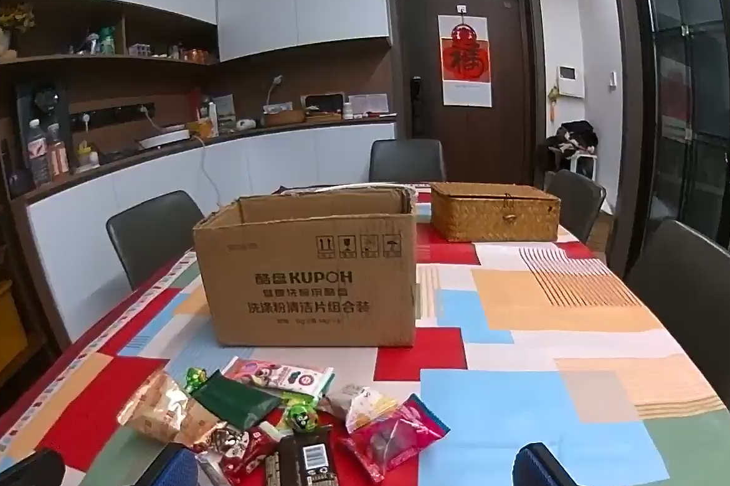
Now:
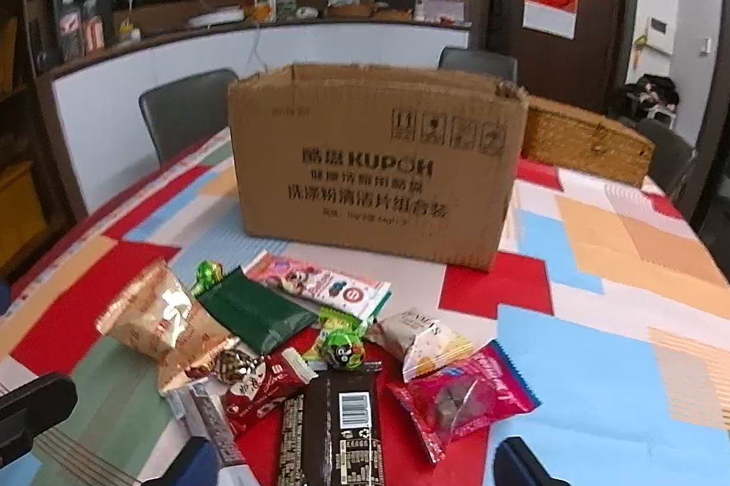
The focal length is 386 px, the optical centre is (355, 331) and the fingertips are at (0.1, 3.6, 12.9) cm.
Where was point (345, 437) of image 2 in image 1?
[310, 474]
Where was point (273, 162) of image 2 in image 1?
[234, 287]
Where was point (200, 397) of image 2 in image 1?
[204, 463]
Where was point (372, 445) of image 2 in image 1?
[330, 476]
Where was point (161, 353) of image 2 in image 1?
[169, 436]
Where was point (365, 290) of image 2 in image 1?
[314, 375]
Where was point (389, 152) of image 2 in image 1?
[318, 269]
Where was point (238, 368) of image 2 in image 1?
[229, 440]
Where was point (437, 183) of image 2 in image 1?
[357, 286]
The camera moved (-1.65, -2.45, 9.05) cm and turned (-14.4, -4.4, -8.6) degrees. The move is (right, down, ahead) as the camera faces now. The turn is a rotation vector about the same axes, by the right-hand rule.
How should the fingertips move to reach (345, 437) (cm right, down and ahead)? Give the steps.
In image 1: (310, 474)
Lens distortion: too large to triangulate
Depth by eye ≈ 19.6 cm
Right of the camera = (x − centre x) × depth ÷ focal length = (345 − 355) × 19.6 ÷ 386 = -0.5 cm
Down from the camera = (y − centre y) × depth ÷ focal length = (437 − 331) × 19.6 ÷ 386 = 5.4 cm
From the fingertips = (right, down, depth) − fingertips = (-0.5, 5.4, 19.6) − (0.1, 3.6, 12.9) = (-0.6, 1.8, 6.7) cm
Would closing now pinch that exact spot? no
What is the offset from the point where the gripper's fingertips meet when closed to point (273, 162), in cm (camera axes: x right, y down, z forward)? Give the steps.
In image 1: (234, 287)
Lens distortion: too large to triangulate
Depth by eye ≈ 29.0 cm
Right of the camera ≈ -6.7 cm
Down from the camera ≈ -13.9 cm
From the fingertips = (right, down, depth) − fingertips = (-6.7, -13.9, 29.0) − (0.1, 3.6, 12.9) = (-6.8, -17.5, 16.1) cm
Would closing now pinch that exact spot? no
